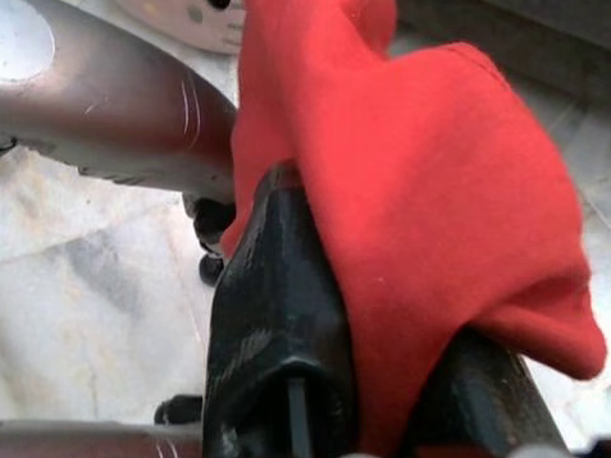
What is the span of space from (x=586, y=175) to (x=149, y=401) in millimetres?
800

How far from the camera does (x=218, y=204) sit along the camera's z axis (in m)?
0.456

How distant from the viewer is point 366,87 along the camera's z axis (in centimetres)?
6.8

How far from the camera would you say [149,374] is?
0.759m

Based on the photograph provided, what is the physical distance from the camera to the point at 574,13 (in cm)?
60.7

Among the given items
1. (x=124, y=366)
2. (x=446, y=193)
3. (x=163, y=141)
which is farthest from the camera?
(x=124, y=366)

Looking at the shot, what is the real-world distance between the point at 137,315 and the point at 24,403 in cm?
20.7

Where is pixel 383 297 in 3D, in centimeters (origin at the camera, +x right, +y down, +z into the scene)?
(0.8, 0.7, 5.6)

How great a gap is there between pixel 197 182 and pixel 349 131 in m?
0.325

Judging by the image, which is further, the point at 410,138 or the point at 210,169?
the point at 210,169

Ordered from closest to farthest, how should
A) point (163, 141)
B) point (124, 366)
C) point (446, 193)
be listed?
point (446, 193), point (163, 141), point (124, 366)

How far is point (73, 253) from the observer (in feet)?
2.774

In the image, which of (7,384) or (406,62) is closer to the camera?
(406,62)

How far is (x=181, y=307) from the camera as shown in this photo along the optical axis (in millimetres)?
791

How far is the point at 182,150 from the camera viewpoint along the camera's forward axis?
1.097 feet

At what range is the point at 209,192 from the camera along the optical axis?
40.7 cm

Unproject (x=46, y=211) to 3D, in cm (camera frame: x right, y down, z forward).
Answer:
(-45.2, -3.1, 88.5)

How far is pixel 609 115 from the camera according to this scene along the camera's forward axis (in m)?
0.941

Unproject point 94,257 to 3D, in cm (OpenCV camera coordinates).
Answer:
(-34.8, 4.7, 83.9)

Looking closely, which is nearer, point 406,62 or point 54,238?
point 406,62

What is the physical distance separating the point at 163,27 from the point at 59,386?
0.627m

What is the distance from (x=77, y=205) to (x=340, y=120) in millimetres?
909

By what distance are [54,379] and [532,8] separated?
0.830 metres
